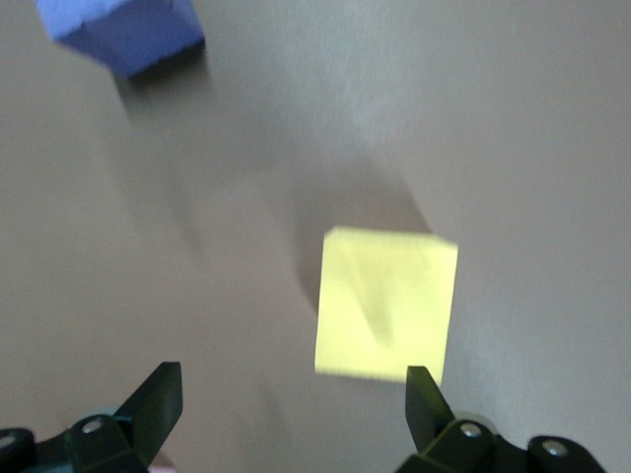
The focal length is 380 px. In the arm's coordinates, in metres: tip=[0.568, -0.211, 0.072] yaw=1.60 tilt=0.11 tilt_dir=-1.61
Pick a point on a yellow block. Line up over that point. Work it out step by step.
Yellow block: at (386, 285)
Going straight down, the gripper lands at: (316, 328)
Offset right in the image ≈ 0.040 m
Offset up in the image ≈ 0.040 m
Image right, in the arm's axes = (cos(yaw), sin(yaw)) = (cos(1.60), sin(1.60)) = (-0.029, 1.000)
Image up, in the arm's axes = (-sin(yaw), cos(yaw)) = (-1.000, -0.029)
Move = offset right × image right + offset up × image up = 0.040 × (-0.029, 1.000) + 0.040 × (-1.000, -0.029) = (-0.041, 0.039) m
New position = tip + move = (0.568, -0.211) + (-0.041, 0.039) = (0.527, -0.172) m
Length of the move = √((-0.041)² + 0.039²) = 0.057 m
Lined up to begin with (within 0.02 m)? 0.057 ≥ 0.02, so no
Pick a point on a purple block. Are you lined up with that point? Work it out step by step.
Purple block: at (128, 34)
Going straight down, the gripper lands at: (316, 328)
Offset right in the image ≈ -0.093 m
Offset up in the image ≈ 0.171 m
Image right, in the arm's axes = (cos(yaw), sin(yaw)) = (cos(1.60), sin(1.60)) = (-0.029, 1.000)
Image up, in the arm's axes = (-sin(yaw), cos(yaw)) = (-1.000, -0.029)
Move = offset right × image right + offset up × image up = -0.093 × (-0.029, 1.000) + 0.171 × (-1.000, -0.029) = (-0.168, -0.098) m
New position = tip + move = (0.568, -0.211) + (-0.168, -0.098) = (0.400, -0.309) m
Length of the move = √((-0.168)² + (-0.098)²) = 0.194 m
Lined up (within 0.02 m)? 0.194 ≥ 0.02, so no
